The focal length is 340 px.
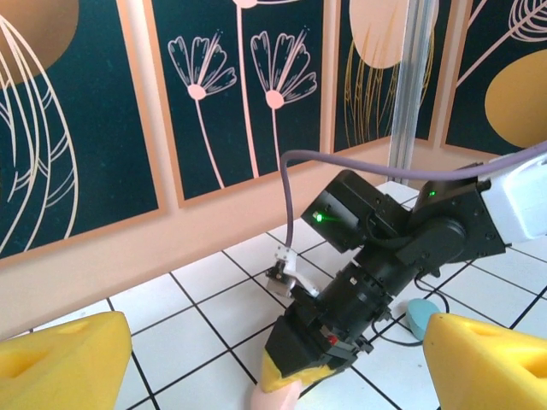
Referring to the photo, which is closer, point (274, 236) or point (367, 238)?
point (367, 238)

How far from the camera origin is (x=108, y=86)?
16.88 inches

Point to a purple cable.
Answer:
(286, 180)

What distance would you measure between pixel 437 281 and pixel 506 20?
510 mm

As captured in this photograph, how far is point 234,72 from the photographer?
1.735ft

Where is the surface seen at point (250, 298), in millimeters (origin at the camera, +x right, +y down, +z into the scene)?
(-31, 136, 502)

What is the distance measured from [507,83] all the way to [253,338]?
0.673 meters

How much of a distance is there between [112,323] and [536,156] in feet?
0.951

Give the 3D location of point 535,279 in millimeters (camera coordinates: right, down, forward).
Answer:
(407, 112, 516)

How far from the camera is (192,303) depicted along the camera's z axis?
498mm

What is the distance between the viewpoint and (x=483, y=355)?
6.6 cm

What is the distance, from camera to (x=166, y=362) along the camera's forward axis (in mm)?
407

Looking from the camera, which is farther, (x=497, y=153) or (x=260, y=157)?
(x=497, y=153)

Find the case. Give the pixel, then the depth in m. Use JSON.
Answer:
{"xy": [273, 395], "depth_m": 0.334}

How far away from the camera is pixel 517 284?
508 millimetres

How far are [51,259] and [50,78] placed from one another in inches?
9.24

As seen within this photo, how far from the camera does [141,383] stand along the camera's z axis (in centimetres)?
38.4

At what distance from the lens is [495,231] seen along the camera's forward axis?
254 mm
